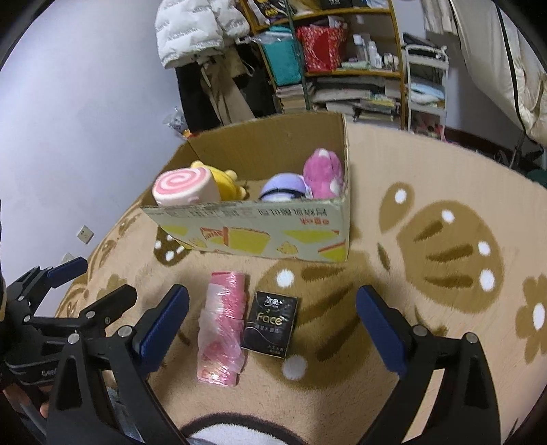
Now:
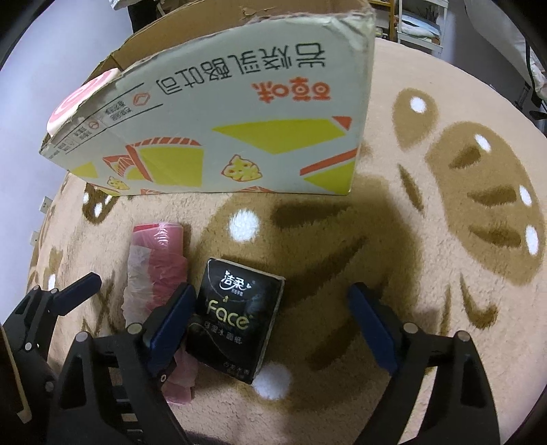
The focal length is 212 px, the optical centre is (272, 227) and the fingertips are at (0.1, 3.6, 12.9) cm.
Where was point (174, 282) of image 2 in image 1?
[237, 307]
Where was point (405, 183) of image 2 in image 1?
[380, 254]
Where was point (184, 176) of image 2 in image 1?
[252, 247]
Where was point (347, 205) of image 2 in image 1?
[343, 268]
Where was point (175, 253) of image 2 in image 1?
[239, 290]
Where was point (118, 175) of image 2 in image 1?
[204, 238]
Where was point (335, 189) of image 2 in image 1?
[336, 259]
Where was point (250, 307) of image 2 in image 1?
[282, 313]
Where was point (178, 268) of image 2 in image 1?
[241, 299]
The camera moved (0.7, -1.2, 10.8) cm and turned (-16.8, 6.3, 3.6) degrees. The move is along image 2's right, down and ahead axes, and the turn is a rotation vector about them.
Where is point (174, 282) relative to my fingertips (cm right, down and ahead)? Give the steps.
Match in image 1: (237, 307)
Lens distortion: too large to triangulate
Depth ≈ 12.4 cm
Right of the camera ≈ -6.4 cm
Down from the camera ≈ 3.6 cm
From the fingertips = (right, down, depth) − fingertips = (-6.4, 3.6, 12.4) − (0.1, 3.6, 12.9) = (-6.5, 0.0, -0.5) cm
Between the fingers? no
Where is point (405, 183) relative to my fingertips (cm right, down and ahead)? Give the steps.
Match in image 1: (380, 254)
Lens distortion: too large to triangulate
Depth ≈ 11.9 cm
Right of the camera ≈ 8.9 cm
Down from the camera ≈ -2.9 cm
From the fingertips = (right, down, depth) − fingertips = (8.9, -2.9, 11.9) − (0.1, 3.6, 12.9) = (8.8, -6.5, -1.0) cm
Between the fingers? no
